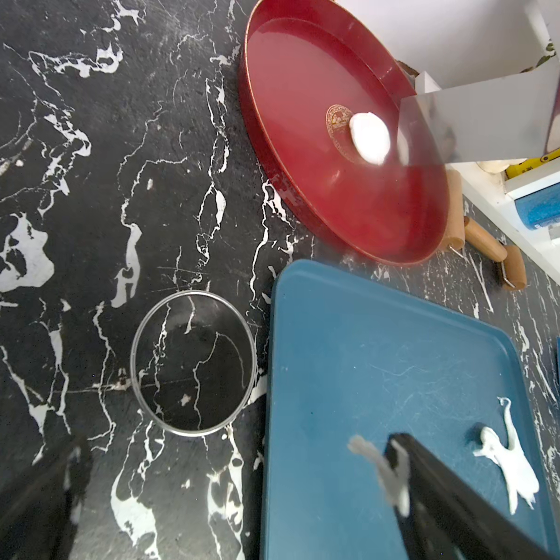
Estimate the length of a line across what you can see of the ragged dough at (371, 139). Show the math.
Real size ≈ 6.2 cm
Opposite edges: (362, 113), (380, 164)
Size in the image = √((380 - 362)² + (164 - 113)²) = 54 px
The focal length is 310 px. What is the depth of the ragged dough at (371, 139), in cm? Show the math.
Depth = focal length × real size / size in the image = 310 × 6.2 / 54 = 35.6 cm
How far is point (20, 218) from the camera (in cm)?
17.0
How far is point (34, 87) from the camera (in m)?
0.19
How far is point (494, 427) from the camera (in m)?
0.34
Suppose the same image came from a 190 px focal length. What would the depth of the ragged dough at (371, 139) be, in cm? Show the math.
Depth = focal length × real size / size in the image = 190 × 6.2 / 54 = 21.8 cm
